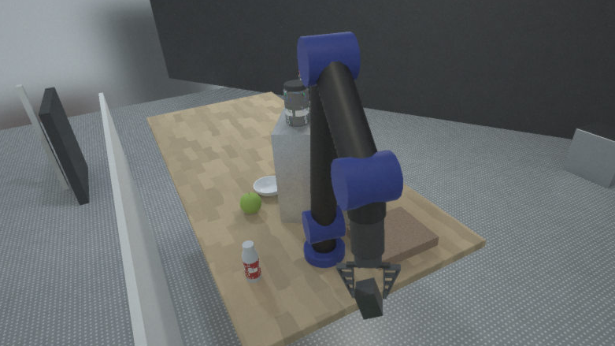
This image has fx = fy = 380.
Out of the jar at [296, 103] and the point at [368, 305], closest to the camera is the point at [368, 305].
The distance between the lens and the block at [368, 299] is 28.8 inches.
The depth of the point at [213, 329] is 77.1 inches.
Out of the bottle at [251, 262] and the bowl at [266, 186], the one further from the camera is the bowl.
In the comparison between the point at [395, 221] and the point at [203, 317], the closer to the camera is the point at [395, 221].
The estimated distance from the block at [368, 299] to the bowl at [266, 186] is 31.4 inches.
